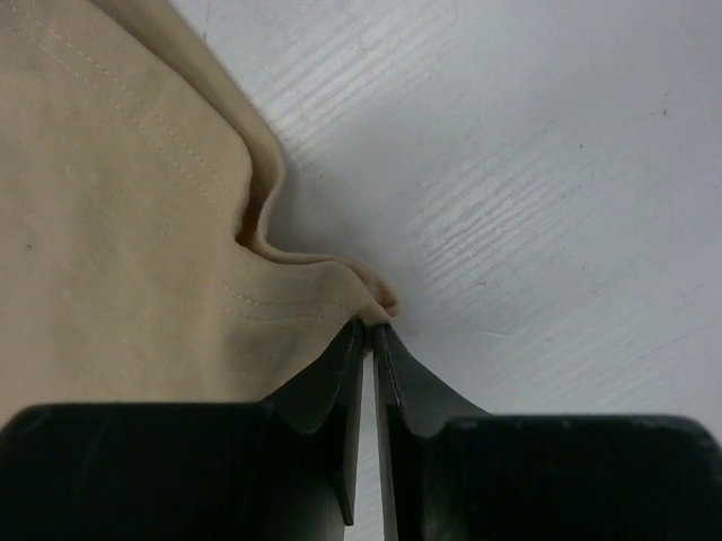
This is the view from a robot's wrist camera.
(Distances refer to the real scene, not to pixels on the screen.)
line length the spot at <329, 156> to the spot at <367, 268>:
37 mm
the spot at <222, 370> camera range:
148 mm
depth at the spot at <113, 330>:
147 mm
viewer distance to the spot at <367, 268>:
143 mm
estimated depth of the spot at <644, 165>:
135 mm
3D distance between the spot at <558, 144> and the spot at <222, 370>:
128 mm
